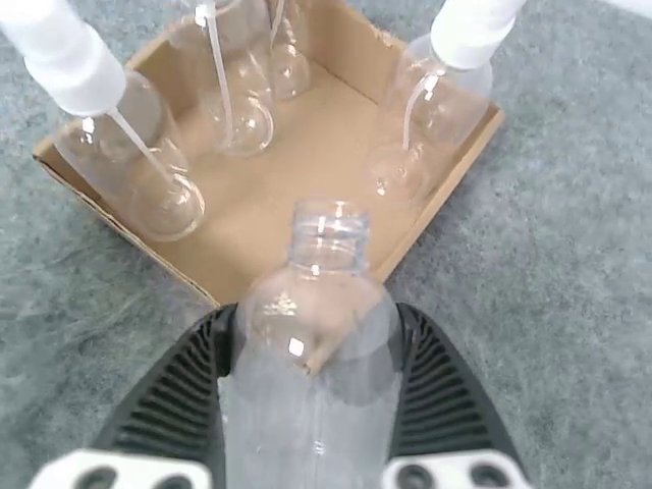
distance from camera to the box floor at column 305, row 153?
Around 26.7 cm.
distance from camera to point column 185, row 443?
Around 8.6 cm.
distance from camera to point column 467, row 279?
Around 25.2 cm.
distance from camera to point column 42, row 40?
Around 11.9 cm.
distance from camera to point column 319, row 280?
Around 12.3 cm.
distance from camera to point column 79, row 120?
Around 15.1 cm.
